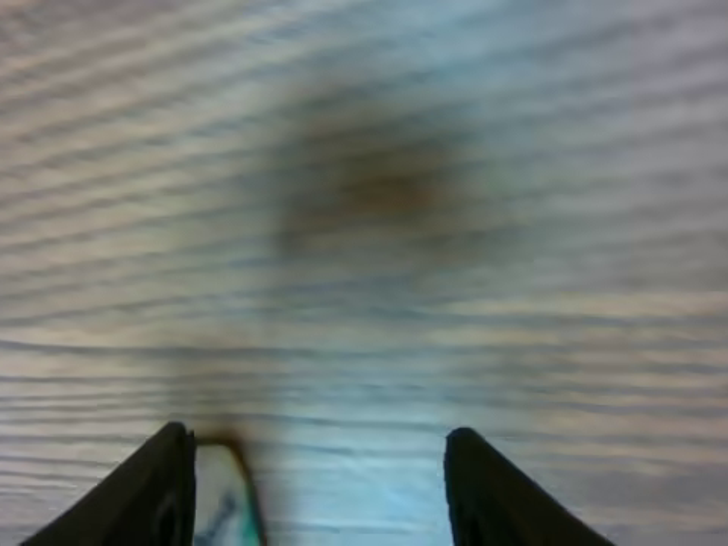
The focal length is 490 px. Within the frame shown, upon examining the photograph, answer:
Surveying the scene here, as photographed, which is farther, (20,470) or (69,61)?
(20,470)

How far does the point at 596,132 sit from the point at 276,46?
0.083 metres

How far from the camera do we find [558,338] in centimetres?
13.8

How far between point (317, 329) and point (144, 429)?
0.066 m

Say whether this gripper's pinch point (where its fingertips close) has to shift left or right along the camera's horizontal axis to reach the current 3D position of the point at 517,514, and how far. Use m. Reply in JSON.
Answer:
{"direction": "right", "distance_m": 0.025}

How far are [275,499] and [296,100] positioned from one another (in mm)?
121

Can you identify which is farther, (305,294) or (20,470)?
(20,470)

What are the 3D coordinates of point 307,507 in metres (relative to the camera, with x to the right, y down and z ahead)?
(-0.018, 0.075, 0.156)

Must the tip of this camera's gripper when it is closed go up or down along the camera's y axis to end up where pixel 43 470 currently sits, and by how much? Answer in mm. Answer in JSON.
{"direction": "down", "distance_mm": 32}

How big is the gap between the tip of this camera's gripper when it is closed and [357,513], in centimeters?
7.4

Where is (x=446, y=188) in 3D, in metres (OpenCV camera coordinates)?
(0.021, -0.022, 0.129)

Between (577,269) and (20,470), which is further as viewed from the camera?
(20,470)

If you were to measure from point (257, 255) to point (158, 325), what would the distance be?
3.8 cm

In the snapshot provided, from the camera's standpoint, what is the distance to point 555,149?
0.412ft

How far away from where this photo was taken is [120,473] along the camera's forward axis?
0.228 feet

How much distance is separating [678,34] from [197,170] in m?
0.122

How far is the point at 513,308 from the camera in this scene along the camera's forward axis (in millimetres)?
136

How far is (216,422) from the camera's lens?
150 millimetres

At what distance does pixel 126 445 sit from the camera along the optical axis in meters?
0.154

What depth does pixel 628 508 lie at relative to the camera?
0.491 feet

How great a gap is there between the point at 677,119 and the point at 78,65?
15.3 centimetres

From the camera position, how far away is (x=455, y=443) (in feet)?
0.299

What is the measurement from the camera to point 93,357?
0.147 m

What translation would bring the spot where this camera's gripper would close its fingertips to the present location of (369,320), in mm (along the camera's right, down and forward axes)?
(7, -21, 45)

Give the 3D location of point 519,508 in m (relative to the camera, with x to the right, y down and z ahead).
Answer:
(0.020, 0.031, 0.065)
